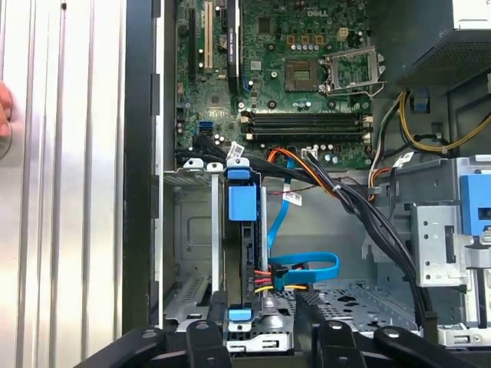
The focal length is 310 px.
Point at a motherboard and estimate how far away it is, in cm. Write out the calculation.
Location: (277, 73)
Endpoints: (177, 84), (382, 84)
Apparent size = 382 − 177 = 205 px
Actual size ≈ 24.8 cm
Distance = focal length × actual size ÷ apparent size = 310 × 24.8 ÷ 205 = 37.5 cm
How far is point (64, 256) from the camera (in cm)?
38.1
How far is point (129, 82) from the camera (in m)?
0.220
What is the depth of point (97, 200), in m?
0.387
